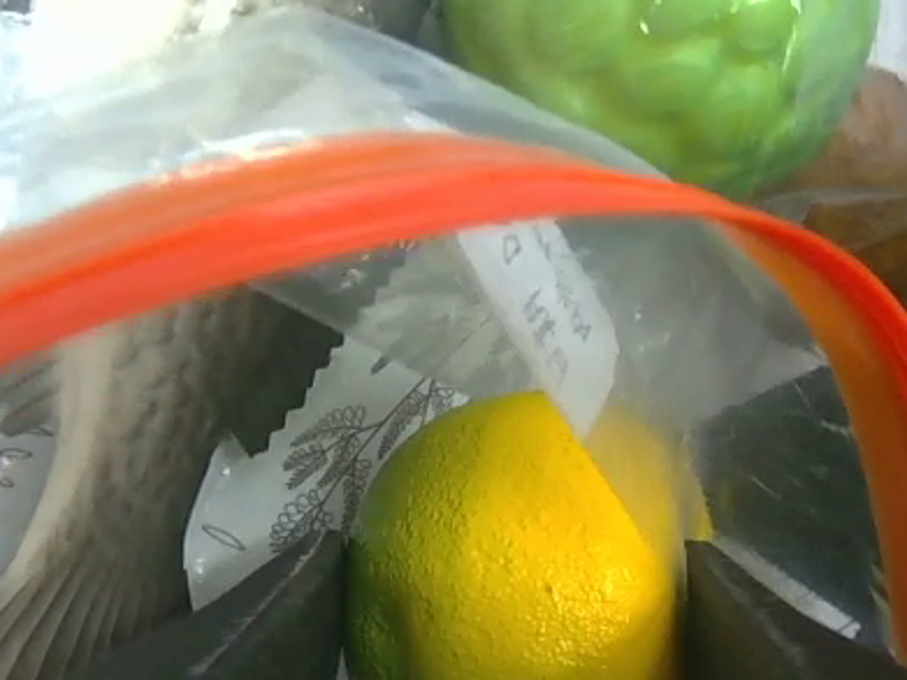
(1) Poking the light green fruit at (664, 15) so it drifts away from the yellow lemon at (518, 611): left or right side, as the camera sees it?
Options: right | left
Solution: left
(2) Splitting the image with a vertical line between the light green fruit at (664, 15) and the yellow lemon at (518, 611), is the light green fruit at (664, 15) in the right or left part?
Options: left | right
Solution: right
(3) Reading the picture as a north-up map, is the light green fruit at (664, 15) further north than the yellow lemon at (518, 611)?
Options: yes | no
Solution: yes
